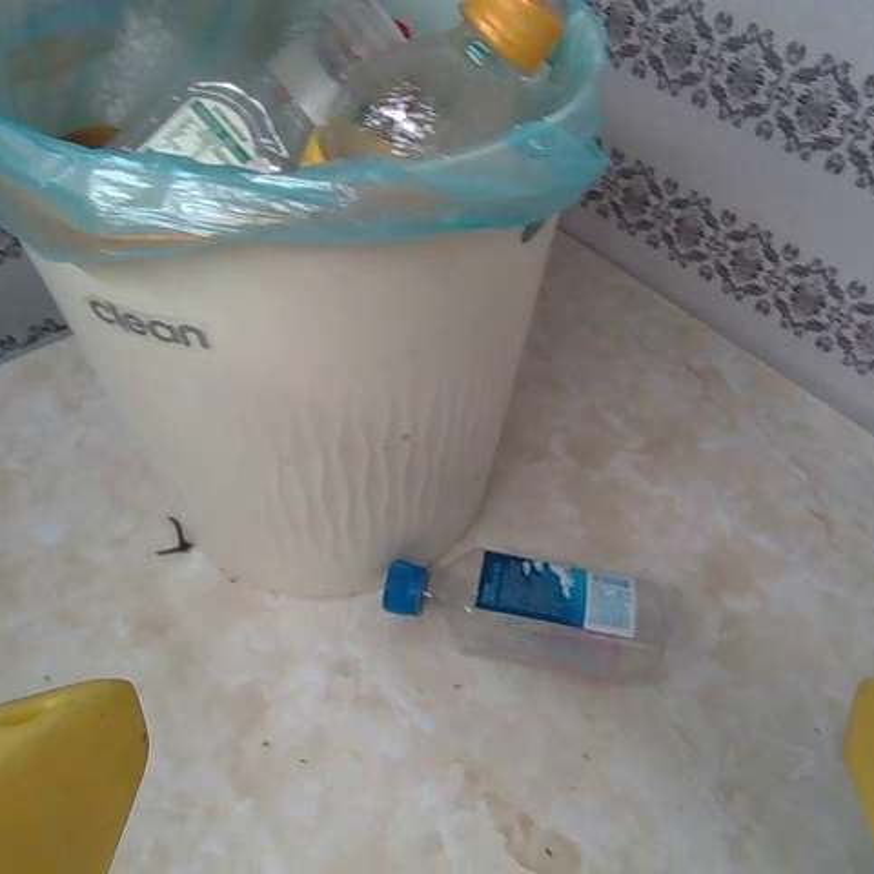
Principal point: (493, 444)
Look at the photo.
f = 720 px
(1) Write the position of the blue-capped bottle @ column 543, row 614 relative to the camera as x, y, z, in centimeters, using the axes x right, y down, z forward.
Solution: (2.7, 9.3, 39.4)
